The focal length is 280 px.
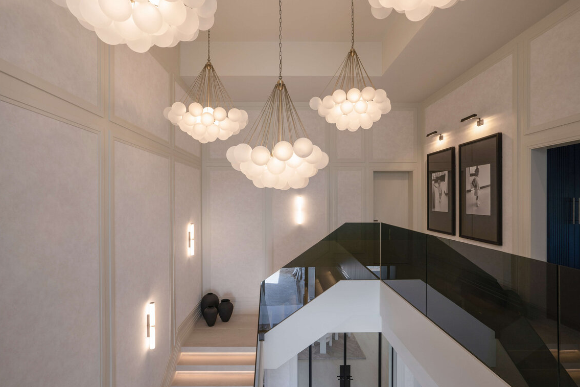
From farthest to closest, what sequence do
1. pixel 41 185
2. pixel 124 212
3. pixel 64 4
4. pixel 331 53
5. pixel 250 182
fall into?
pixel 250 182, pixel 331 53, pixel 124 212, pixel 41 185, pixel 64 4

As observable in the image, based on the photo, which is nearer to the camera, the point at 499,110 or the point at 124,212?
the point at 124,212

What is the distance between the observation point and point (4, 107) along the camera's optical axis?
1446 mm

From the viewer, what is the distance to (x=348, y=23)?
388 cm

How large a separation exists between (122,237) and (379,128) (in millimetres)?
4686

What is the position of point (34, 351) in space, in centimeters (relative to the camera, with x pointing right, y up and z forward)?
(-148, -92, 157)

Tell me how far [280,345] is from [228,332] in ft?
3.40

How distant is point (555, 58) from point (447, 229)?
2538 mm

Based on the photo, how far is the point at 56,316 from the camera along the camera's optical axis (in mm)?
1737

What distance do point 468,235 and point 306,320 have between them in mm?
2583

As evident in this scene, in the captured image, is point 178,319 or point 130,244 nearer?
point 130,244

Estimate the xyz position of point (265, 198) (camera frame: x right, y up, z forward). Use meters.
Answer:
(-0.48, -0.09, 5.36)

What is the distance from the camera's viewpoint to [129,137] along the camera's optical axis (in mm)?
2677

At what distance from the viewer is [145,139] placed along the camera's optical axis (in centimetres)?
305

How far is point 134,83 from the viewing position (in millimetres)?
2787

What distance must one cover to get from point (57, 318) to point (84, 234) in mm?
570

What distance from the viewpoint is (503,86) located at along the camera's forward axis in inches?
132

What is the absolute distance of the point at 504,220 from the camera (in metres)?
3.39

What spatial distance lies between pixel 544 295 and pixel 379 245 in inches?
76.9

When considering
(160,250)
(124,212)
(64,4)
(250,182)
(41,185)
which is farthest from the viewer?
(250,182)

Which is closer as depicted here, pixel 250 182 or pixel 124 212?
pixel 124 212

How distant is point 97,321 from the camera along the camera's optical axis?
215cm

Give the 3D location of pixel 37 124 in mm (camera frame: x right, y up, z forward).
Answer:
(-1519, 411, 1648)
